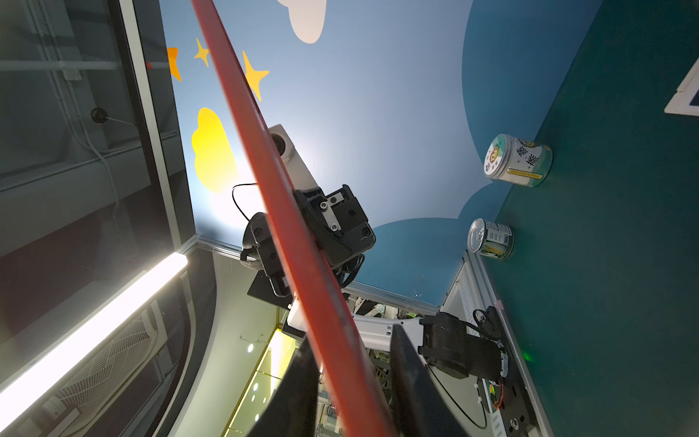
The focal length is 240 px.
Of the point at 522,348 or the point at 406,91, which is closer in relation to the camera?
the point at 522,348

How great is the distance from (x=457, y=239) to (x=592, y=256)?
37.0cm

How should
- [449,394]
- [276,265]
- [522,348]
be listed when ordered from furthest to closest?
[449,394] > [522,348] > [276,265]

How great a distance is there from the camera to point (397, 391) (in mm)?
74

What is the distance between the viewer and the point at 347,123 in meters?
0.64

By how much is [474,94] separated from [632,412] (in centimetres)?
51.2

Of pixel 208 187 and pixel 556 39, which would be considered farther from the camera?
pixel 208 187

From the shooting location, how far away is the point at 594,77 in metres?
0.39

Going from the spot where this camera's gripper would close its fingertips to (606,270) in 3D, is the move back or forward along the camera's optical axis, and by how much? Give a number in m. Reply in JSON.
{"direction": "forward", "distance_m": 0.206}

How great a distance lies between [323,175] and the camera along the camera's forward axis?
721mm

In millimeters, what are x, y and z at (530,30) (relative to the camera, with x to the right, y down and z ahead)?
(347, -315, 467)

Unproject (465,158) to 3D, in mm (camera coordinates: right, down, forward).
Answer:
(283, -112, 597)

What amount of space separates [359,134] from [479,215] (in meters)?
0.37

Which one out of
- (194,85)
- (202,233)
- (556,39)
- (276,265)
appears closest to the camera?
(276,265)

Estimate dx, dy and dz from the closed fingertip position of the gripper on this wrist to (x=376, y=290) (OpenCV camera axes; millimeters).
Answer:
(97, 214, 751)

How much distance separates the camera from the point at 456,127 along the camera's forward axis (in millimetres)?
574

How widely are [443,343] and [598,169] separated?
34.0cm

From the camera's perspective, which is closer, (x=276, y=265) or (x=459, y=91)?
(x=276, y=265)

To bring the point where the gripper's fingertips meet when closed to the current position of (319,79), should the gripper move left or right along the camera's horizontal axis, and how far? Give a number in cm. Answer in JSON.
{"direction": "left", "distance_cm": 7.3}

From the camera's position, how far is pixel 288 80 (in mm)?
630

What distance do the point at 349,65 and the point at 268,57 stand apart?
0.21 m

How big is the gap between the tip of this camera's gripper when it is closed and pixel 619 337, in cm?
35.5

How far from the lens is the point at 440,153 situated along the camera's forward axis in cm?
60.7

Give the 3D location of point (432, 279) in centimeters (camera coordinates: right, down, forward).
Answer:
(26.5, 21.2, 77.4)

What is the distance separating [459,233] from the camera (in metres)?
0.69

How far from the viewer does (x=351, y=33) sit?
0.55m

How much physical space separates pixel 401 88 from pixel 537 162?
12.31 inches
